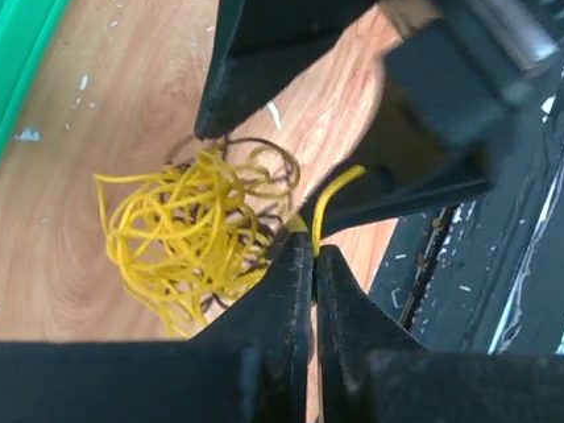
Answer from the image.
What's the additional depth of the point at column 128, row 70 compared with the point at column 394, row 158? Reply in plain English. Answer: Depth-wise, the point at column 128, row 70 exceeds the point at column 394, row 158 by 20.3 cm.
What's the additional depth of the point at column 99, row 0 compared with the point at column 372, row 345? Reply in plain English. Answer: Depth-wise, the point at column 99, row 0 exceeds the point at column 372, row 345 by 24.3 cm.
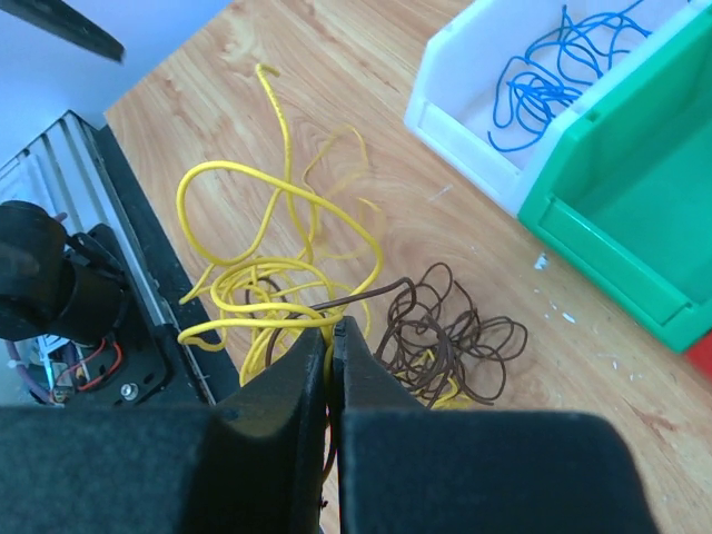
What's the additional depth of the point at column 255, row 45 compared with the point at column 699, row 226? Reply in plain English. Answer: Depth-wise, the point at column 255, row 45 exceeds the point at column 699, row 226 by 22.0 cm.
